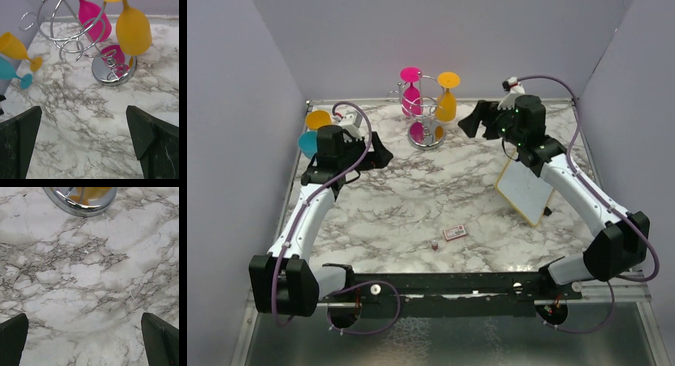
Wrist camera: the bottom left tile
Does point (88, 296) lie beyond 600 mm of the camera?
[A] No
[B] Yes
Answer: [A] No
Of point (155, 262) and point (149, 344), which one is farther from the camera?
[A] point (155, 262)
[B] point (149, 344)
Answer: [A] point (155, 262)
What is the distance between point (121, 303) and point (168, 280), measured point to point?
[A] 282 mm
[B] 131 mm
Answer: [B] 131 mm
hey which is further back, point (168, 280) or point (57, 200)
[A] point (57, 200)
[B] point (168, 280)
Answer: [B] point (168, 280)
Give me the direct distance from point (53, 205) to point (88, 296).
[A] 456 mm
[B] 168 mm
[C] 102 mm
[D] 276 mm
Answer: [B] 168 mm
How far back from the lens is point (121, 303)?
[A] 386 mm
[B] 198 mm
Answer: [A] 386 mm
